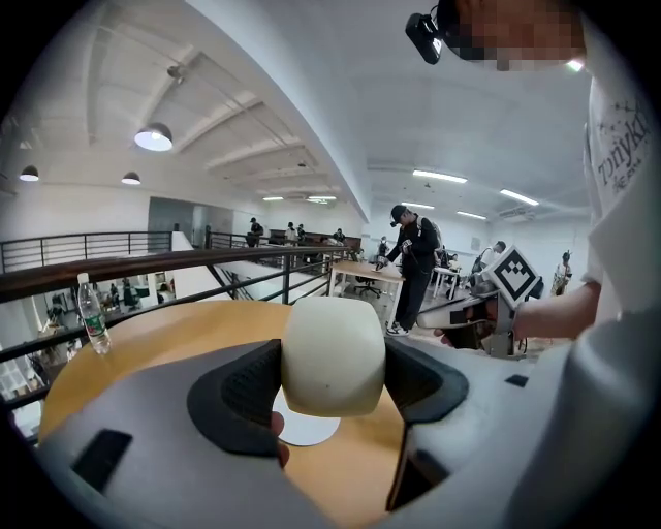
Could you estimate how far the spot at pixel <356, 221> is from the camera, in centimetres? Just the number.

633.1

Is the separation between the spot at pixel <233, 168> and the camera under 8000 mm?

Yes.

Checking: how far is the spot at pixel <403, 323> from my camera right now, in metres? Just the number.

2.023

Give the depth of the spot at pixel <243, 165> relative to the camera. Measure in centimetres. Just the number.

460.8

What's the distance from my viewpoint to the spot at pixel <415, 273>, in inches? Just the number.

73.1

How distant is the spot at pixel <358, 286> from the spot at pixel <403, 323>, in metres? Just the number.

1.716

